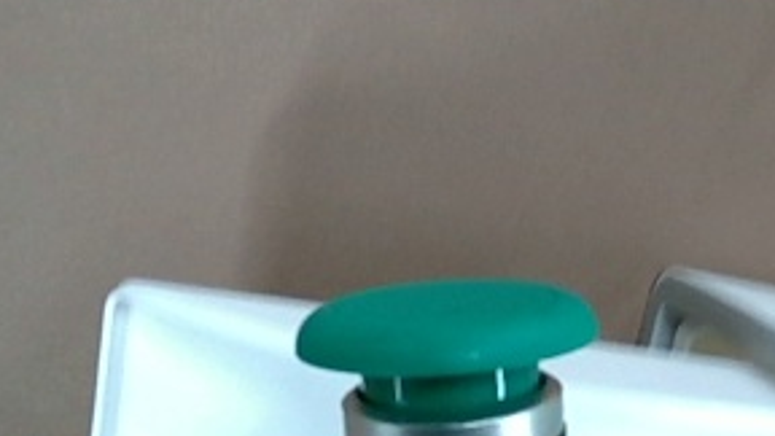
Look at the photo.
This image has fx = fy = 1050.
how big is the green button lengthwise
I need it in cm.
Probably 3.5cm.

